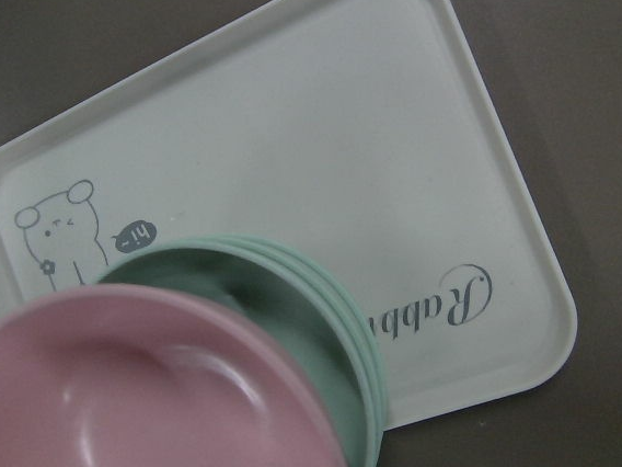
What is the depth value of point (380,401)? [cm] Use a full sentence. From where the picture was taken, point (380,401) is about 25.8 cm away.
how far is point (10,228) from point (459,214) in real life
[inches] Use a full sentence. The straight-line distance between point (459,214) and point (10,228) is 10.5 in.
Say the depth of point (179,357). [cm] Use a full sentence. The distance between the lens and point (179,357) is 21.7 cm.
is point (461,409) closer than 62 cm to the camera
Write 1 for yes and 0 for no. 1
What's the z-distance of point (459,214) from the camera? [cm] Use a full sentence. The depth of point (459,214) is 25.0 cm.
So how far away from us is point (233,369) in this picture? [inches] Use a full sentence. The z-distance from the camera to point (233,369) is 8.4 in.
